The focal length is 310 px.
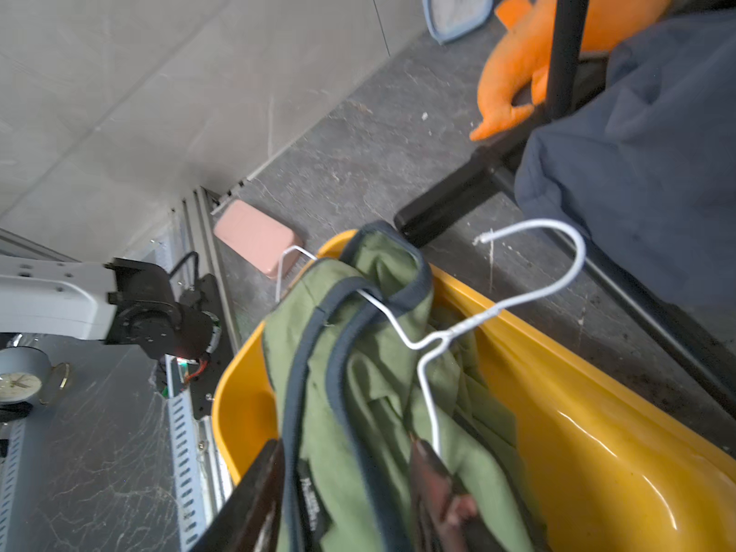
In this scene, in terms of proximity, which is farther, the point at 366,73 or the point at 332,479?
the point at 366,73

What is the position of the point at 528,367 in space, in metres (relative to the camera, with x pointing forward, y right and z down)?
(0.263, 0.131, 0.070)

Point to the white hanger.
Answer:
[471,323]

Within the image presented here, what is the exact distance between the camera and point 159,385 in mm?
430

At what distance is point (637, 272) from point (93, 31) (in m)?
0.659

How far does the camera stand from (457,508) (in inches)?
2.66

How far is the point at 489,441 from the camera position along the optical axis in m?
0.218

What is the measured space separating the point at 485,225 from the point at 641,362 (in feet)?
0.556

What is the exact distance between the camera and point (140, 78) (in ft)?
1.462

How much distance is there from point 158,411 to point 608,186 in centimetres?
56.3

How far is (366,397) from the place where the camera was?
197mm

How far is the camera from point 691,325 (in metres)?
0.252

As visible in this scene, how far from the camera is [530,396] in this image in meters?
0.266

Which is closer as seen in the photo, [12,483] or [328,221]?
[328,221]

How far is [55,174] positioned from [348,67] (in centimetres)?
52.5

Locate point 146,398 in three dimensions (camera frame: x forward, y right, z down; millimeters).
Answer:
(434, -325, 168)

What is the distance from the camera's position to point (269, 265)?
0.412 metres
